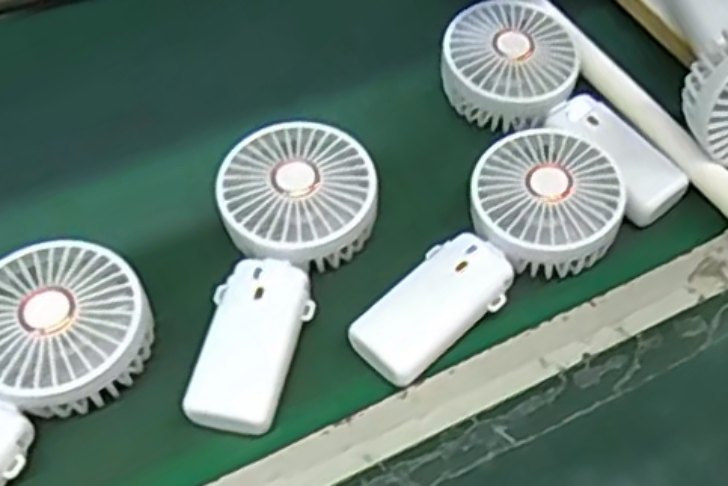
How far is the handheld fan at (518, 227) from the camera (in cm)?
50.7
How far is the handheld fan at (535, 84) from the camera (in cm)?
57.0
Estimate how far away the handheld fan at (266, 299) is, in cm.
48.9
